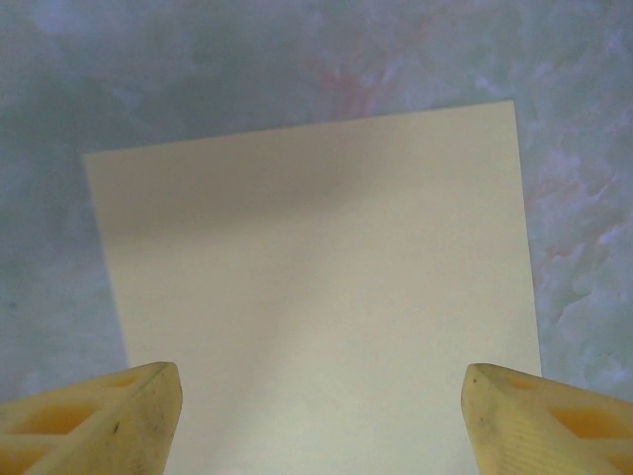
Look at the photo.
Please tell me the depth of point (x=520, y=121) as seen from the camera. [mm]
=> Approximately 194 millimeters.
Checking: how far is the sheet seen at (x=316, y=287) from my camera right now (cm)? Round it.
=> Approximately 18 centimeters.
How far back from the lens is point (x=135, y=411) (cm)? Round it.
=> Approximately 7 centimeters.
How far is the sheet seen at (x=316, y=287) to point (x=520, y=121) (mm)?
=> Approximately 132 millimeters.
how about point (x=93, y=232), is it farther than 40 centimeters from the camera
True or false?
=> False.
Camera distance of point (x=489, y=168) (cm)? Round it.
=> Approximately 19 centimeters.
